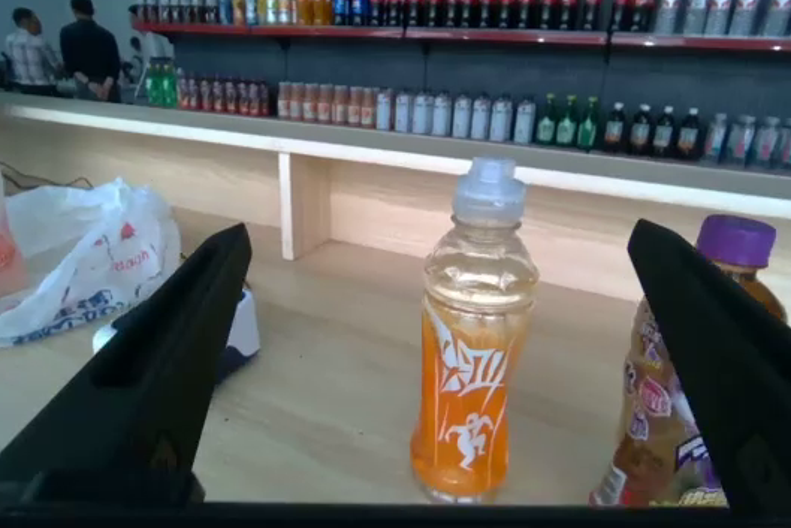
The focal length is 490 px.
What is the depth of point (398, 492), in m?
0.315
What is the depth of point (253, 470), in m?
0.326
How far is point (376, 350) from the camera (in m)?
0.462
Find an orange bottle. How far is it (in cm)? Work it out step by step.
Pixel: (477, 349)
Edge pixels: (422, 327), (525, 334)
Apparent size = √((525 - 422)² + (334 - 327)²) = 103 px
Real size ≈ 6.1 cm
Depth = focal length · real size / apparent size = 490 · 6.1 / 103 = 29.0 cm
